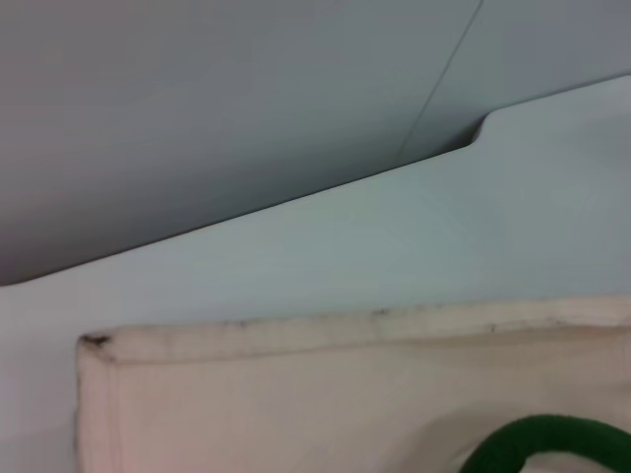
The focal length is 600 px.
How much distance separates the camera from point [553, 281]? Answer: ~36 cm
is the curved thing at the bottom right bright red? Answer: no, the curved thing at the bottom right is dark green.
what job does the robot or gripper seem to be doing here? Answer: it's hard to tell from this view, but it may be handling the pale fabric item.
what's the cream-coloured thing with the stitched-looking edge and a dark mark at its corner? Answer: looks like a piece of fabric, maybe a cloth bag
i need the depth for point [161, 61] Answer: ~25 cm
